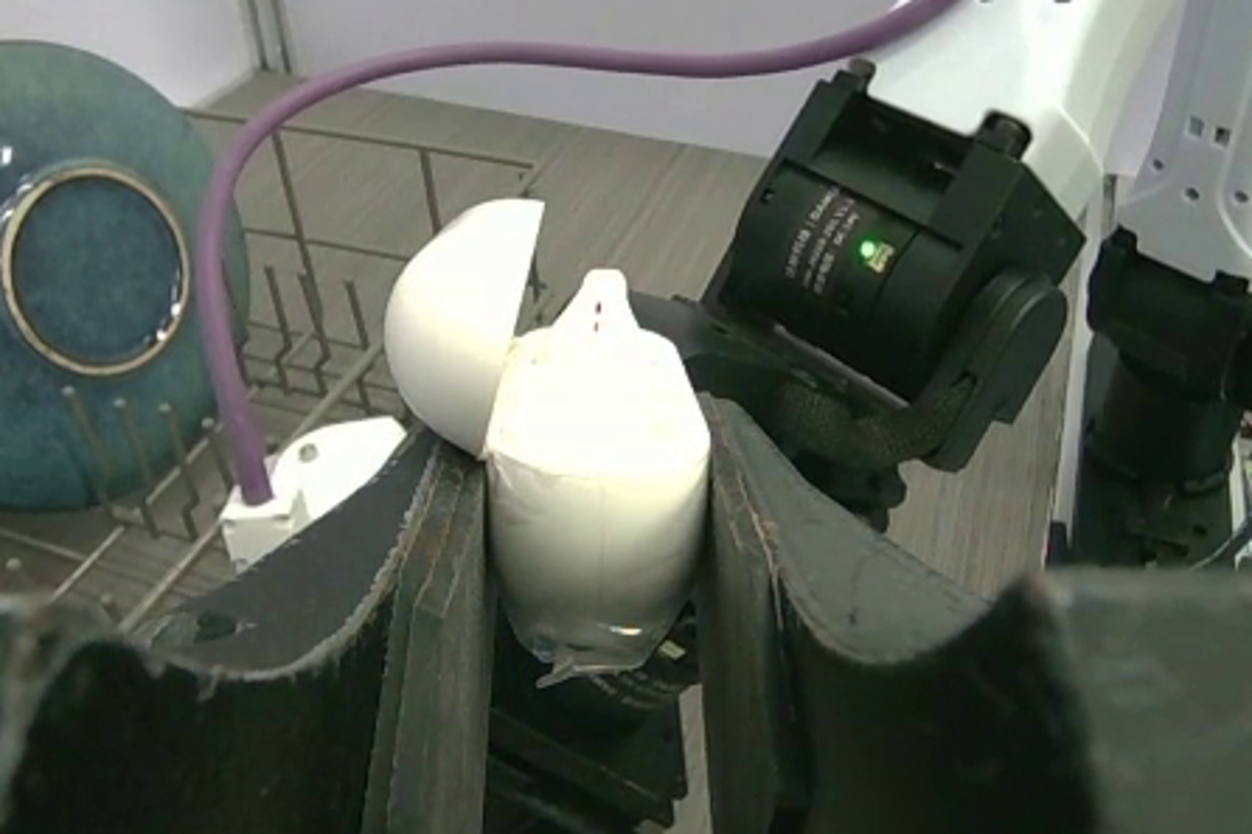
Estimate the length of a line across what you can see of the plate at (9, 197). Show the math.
Actual size ≈ 19.7 cm
Edges: (9, 43), (9, 506)
Size in the image = 506 − 43 = 463 px
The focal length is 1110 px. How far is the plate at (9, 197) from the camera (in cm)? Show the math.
Depth = focal length × actual size ÷ size in the image = 1110 × 19.7 ÷ 463 = 47.2 cm
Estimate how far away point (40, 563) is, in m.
0.507
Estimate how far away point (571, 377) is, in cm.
11.8
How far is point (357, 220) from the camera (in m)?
0.774
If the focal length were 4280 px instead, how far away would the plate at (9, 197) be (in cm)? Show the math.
Depth = focal length × actual size ÷ size in the image = 4280 × 19.7 ÷ 463 = 182.1 cm
